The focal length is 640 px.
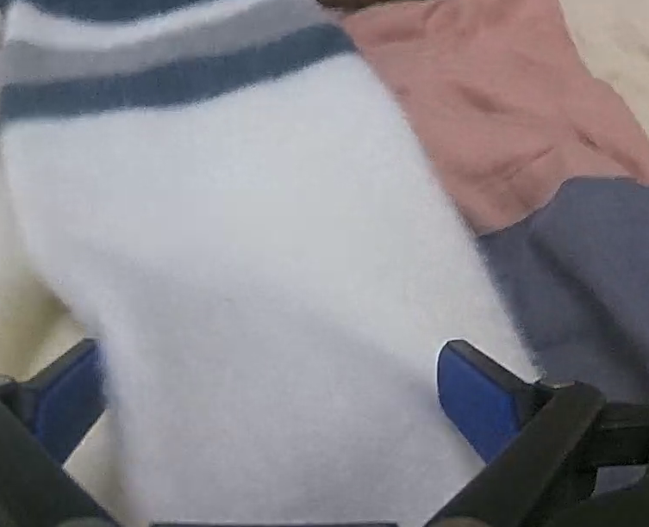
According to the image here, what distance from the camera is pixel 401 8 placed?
33.1 centimetres

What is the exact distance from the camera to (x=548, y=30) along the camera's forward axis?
0.292 m

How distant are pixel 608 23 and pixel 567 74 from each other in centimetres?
5.2

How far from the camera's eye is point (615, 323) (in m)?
0.180

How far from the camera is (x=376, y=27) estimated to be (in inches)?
12.81

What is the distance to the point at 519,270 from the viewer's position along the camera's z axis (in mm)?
213

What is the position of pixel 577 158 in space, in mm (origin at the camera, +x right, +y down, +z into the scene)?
(97, -38, 227)

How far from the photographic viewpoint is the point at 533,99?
0.257m

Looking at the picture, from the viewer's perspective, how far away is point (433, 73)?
10.97 inches

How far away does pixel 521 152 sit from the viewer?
236 mm

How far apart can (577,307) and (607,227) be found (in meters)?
0.029

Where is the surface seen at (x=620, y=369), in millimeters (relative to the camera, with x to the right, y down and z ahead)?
(89, 33, 176)

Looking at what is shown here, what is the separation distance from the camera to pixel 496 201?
23.0 cm

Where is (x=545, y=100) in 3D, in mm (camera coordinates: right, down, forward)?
(95, -68, 256)
